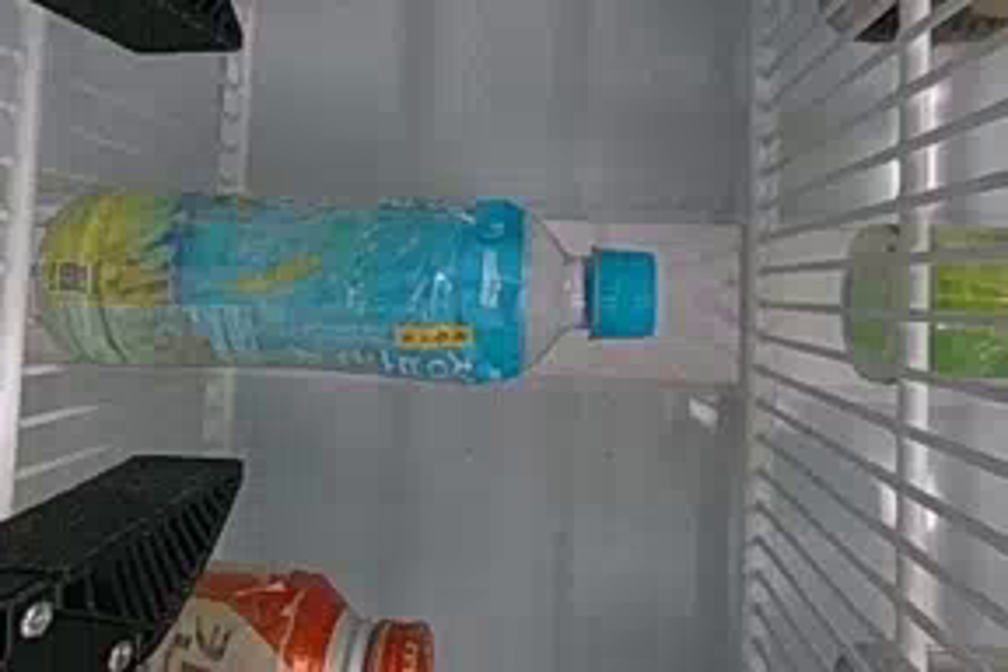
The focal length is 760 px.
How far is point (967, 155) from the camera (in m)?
0.414
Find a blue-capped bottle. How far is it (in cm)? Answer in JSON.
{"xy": [323, 288], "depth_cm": 23.9}
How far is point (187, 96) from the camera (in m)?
0.386
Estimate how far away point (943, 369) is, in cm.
23.1
